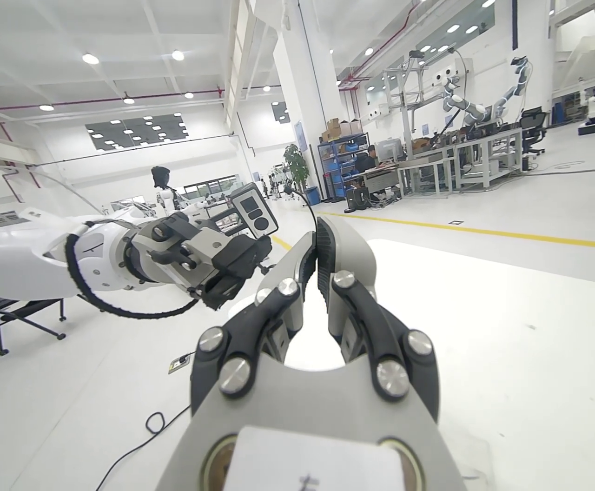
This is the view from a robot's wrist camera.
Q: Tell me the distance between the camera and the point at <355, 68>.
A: The depth is 6.13 m.
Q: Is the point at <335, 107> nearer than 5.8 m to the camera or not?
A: yes
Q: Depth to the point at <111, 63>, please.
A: It's roughly 4.53 m from the lens.
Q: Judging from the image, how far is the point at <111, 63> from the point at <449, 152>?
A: Looks like 7.24 m.
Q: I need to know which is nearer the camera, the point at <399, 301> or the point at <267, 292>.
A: The point at <267, 292> is the nearer one.
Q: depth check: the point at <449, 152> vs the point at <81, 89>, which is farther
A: The point at <81, 89> is further away.
